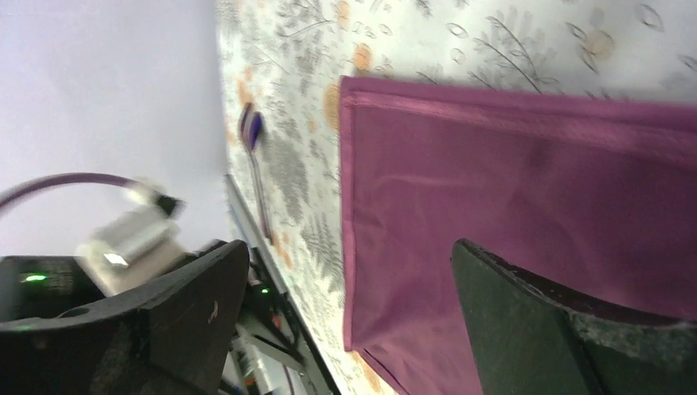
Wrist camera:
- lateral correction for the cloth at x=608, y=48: right
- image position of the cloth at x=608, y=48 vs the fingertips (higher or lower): higher
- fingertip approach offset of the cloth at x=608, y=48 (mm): 30
